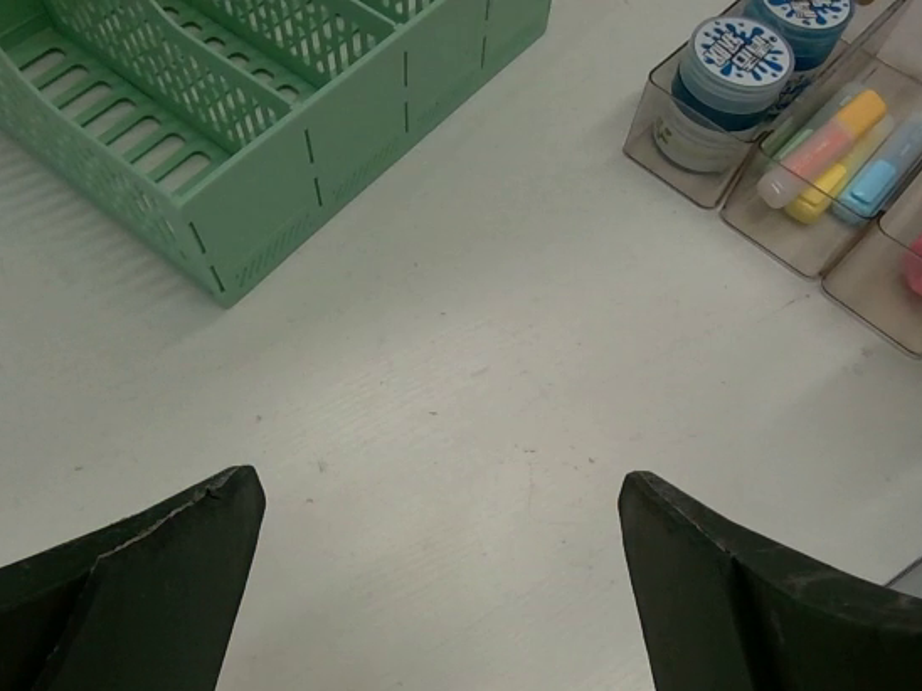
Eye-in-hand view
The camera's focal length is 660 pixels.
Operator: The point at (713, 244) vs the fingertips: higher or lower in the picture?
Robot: higher
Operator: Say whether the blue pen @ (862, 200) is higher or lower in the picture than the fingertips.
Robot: higher
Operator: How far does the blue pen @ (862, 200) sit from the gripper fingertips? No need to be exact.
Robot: approx 16 in
